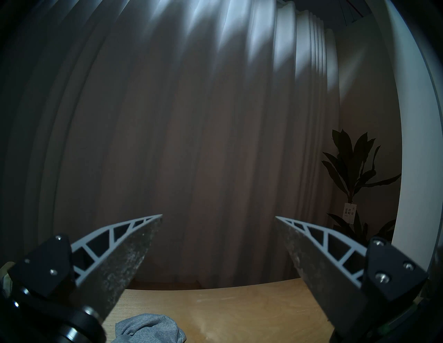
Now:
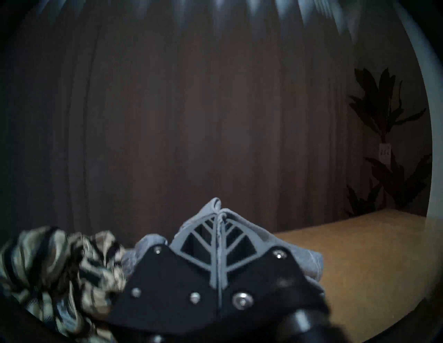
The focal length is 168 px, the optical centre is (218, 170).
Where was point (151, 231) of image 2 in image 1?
hidden
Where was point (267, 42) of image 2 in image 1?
[256, 93]
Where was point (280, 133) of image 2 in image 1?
[251, 179]
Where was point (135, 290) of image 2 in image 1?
on the gripper
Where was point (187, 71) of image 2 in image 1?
[176, 106]
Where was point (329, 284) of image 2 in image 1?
out of view
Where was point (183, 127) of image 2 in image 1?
[161, 158]
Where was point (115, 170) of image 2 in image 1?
[85, 187]
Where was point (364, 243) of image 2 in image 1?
[300, 309]
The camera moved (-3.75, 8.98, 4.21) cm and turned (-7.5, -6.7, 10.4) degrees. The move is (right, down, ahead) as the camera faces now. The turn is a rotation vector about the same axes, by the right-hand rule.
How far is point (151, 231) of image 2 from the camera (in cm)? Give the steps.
In image 1: hidden, so can't triangulate
Depth by eye ≈ 83.7 cm
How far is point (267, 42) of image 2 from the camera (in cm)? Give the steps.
In image 1: (256, 93)
Lens distortion: too large to triangulate
Depth by eye ≈ 92.9 cm
